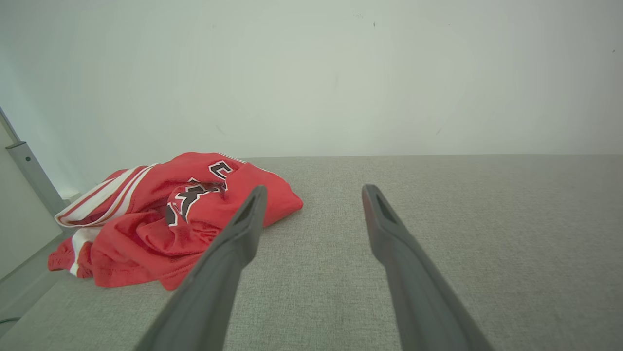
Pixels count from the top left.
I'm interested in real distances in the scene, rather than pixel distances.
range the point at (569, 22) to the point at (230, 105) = 83.0 cm.
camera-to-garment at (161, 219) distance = 28.2 cm.
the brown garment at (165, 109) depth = No brown garment visible.
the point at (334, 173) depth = 40.6 cm.
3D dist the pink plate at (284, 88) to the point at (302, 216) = Not in view.
